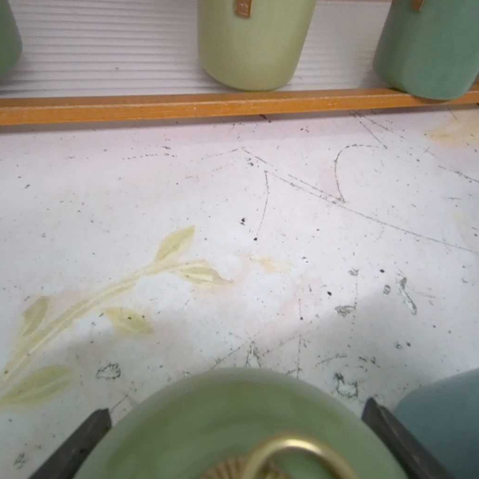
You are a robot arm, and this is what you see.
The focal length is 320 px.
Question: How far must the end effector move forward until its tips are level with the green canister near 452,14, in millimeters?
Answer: 179 mm

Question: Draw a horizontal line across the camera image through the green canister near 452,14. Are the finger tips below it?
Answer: yes

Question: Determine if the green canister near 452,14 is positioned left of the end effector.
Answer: no

